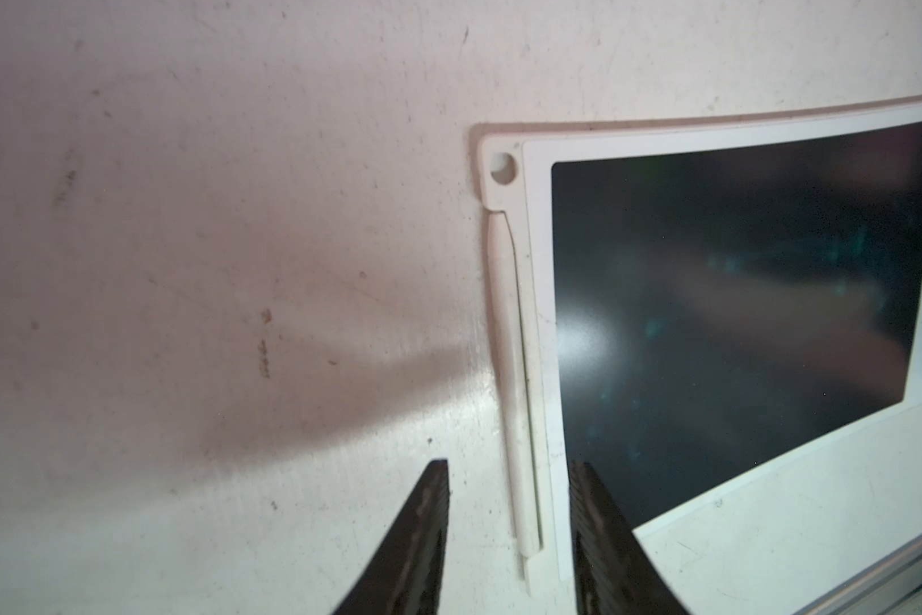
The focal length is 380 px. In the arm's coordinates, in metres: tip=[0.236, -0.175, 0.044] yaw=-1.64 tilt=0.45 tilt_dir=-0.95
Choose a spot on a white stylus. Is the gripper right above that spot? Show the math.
White stylus: at (507, 346)
Where the gripper would land: (468, 414)
Offset right in the picture ≈ 0.014 m
Offset up in the picture ≈ 0.021 m
Picture right, in the arm's axes = (cos(yaw), sin(yaw)) = (cos(-1.64), sin(-1.64)) = (-0.069, -0.998)
Picture up, in the arm's axes = (-sin(yaw), cos(yaw)) = (0.998, -0.069)
Move = offset right × picture right + offset up × picture up = 0.014 × (-0.069, -0.998) + 0.021 × (0.998, -0.069) = (0.020, -0.015) m
Goal = tip + move = (0.236, -0.175) + (0.020, -0.015) = (0.256, -0.190) m
Distance to move = √(0.020² + (-0.015)²) = 0.025 m
Lined up (within 0.02 m)? 0.025 ≥ 0.02, so no
